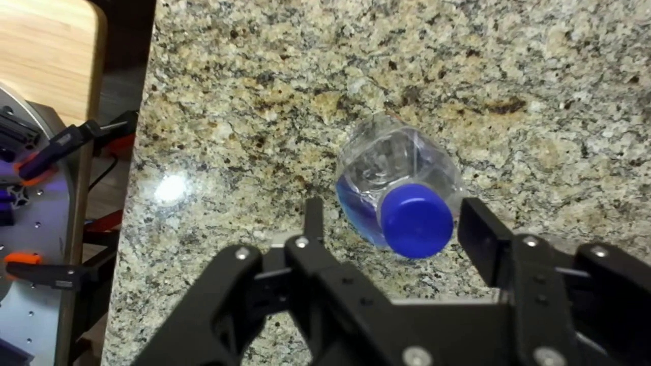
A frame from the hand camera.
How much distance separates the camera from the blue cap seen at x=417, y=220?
15.5 centimeters

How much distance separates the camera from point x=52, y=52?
37.9 centimeters

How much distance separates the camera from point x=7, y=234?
42.5 centimeters

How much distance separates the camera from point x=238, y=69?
31.6 centimeters

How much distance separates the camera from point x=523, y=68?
30.6 centimeters

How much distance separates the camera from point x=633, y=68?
30.2 centimeters

